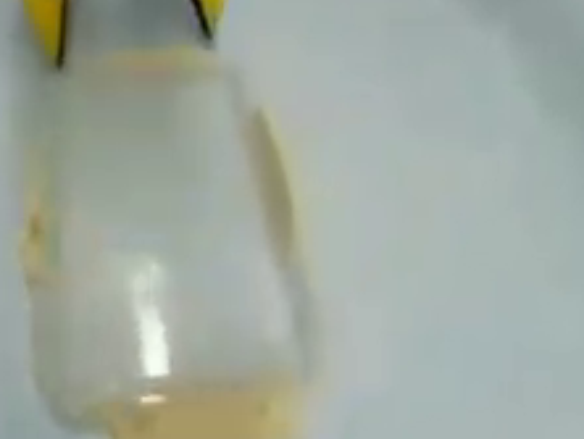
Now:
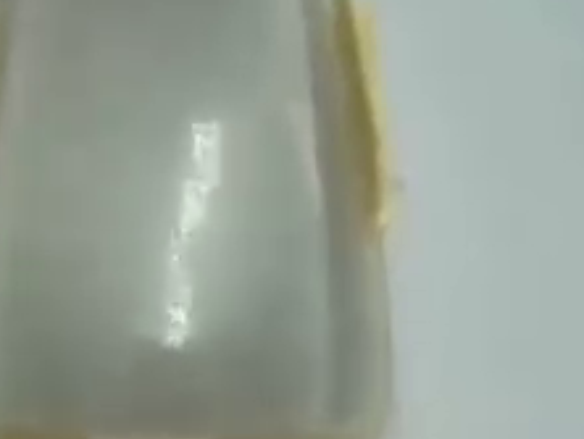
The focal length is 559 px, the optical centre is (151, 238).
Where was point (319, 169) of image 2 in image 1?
[265, 229]
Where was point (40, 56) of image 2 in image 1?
[78, 183]
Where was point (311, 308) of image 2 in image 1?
[276, 309]
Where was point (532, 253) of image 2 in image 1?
[418, 256]
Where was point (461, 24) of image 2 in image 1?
[346, 123]
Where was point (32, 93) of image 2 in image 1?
[78, 206]
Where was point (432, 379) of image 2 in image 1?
[365, 341]
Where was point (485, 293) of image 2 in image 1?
[388, 284]
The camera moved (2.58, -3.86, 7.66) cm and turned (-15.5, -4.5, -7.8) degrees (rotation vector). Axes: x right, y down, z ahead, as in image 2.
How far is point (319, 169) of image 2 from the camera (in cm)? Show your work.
Same point in image 1: (265, 229)
Lens distortion: too large to triangulate
Estimated depth ≈ 13.9 cm
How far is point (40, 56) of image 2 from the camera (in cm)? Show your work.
Same point in image 1: (78, 183)
Lens distortion: too large to triangulate
Estimated depth ≈ 14.9 cm
